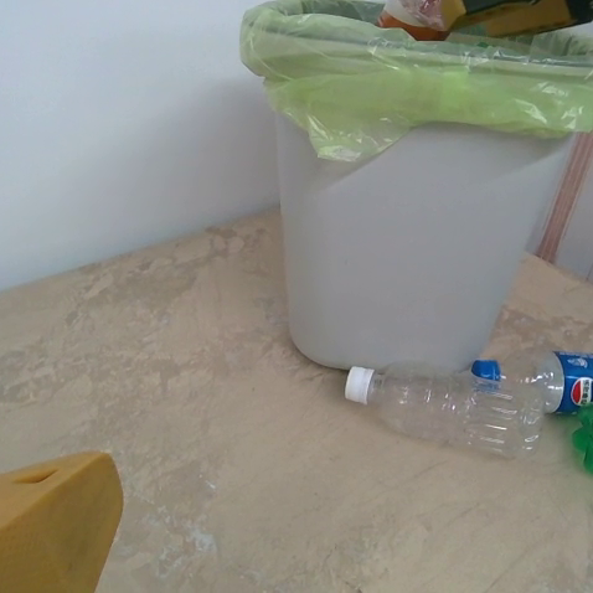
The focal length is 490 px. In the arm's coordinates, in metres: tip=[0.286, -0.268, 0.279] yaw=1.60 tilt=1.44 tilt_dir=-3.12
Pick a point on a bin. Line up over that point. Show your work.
Bin: pixel (422, 151)
Going straight down, the gripper lands: below the image
Offset right in the image ≈ 0.042 m
Offset up in the image ≈ 0.255 m
Image right, in the arm's axes = (cos(yaw), sin(yaw)) = (cos(1.60), sin(1.60)) = (-0.029, 1.000)
Image up, in the arm's axes = (-sin(yaw), cos(yaw)) = (-1.000, -0.029)
Move = offset right × image right + offset up × image up = 0.042 × (-0.029, 1.000) + 0.255 × (-1.000, -0.029) = (-0.256, 0.035) m
Goal = tip + move = (0.286, -0.268) + (-0.256, 0.035) = (0.030, -0.233) m
Distance to move = √((-0.256)² + 0.035²) = 0.258 m
Already lined up (within 0.02 m)? 0.258 ≥ 0.02, so no
